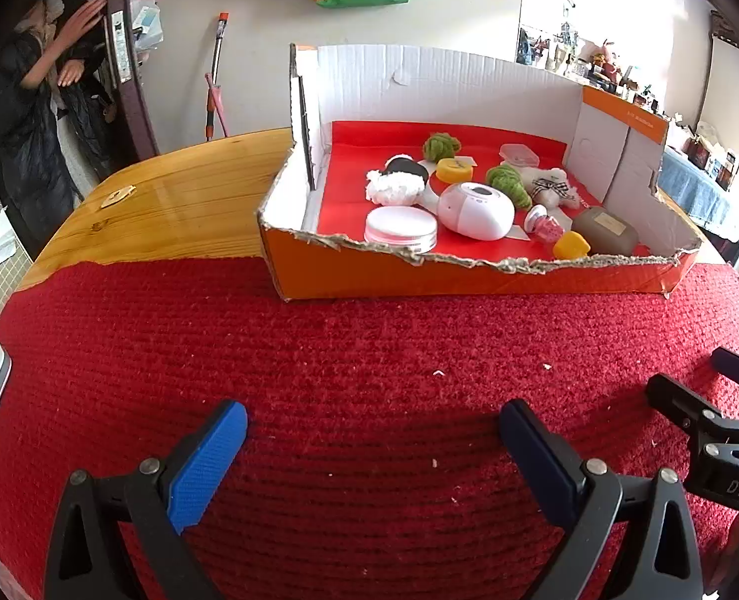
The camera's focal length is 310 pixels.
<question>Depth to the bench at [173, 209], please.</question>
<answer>0.213 meters.</answer>
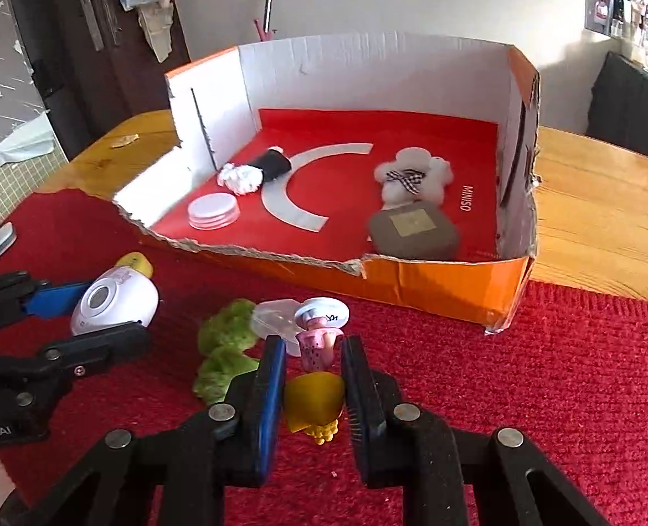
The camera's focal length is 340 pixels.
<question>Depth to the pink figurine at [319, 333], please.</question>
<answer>0.115 meters.</answer>
